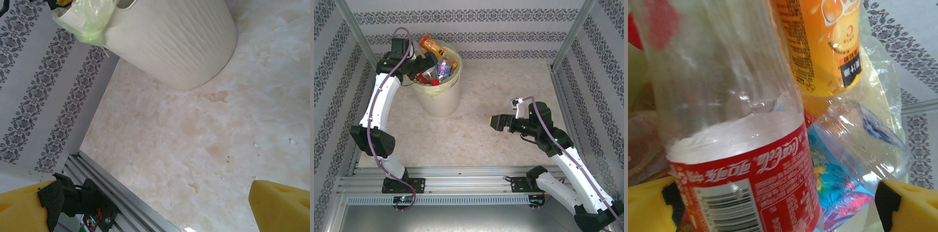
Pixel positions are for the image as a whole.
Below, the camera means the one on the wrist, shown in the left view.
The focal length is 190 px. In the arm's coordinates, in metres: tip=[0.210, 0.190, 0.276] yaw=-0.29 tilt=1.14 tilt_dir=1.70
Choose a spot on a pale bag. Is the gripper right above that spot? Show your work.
Pale bag: pixel (87, 23)
Where the gripper would land: (282, 213)
Offset right in the picture: about -0.119 m
Offset up in the picture: about 0.240 m
Picture right, in the arm's axes = (cos(yaw), sin(yaw)) = (cos(-0.29), sin(-0.29)) = (0.958, -0.286)
Picture up, in the arm's axes = (-sin(yaw), cos(yaw)) = (0.286, 0.958)
Move = offset right * picture right + offset up * picture up = -0.119 * (0.958, -0.286) + 0.240 * (0.286, 0.958) = (-0.045, 0.264) m
Target = tip + move = (0.210, 0.190) + (-0.045, 0.264) = (0.165, 0.454) m
Length of the move = sqrt((-0.045)^2 + 0.264^2) = 0.268 m
Lined up (within 0.02 m)? 0.268 >= 0.02, so no
